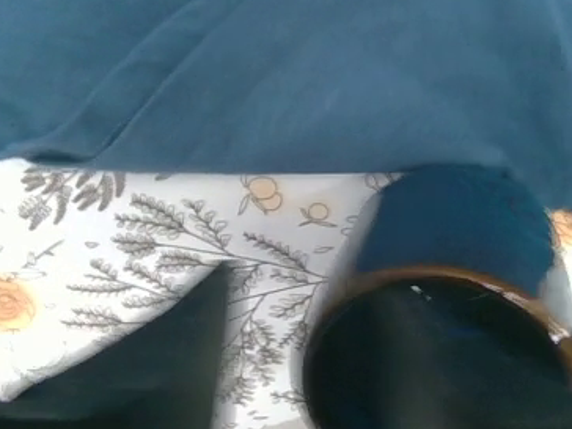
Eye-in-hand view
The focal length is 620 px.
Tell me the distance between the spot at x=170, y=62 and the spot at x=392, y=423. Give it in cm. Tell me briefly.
I get 12.0 centimetres.
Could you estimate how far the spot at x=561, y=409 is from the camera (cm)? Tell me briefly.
Somewhere near 6.3 centimetres.
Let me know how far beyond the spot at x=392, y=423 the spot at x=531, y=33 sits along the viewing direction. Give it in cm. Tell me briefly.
Looks like 5.3 centimetres.
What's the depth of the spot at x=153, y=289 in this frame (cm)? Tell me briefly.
I'd estimate 23.5 centimetres.
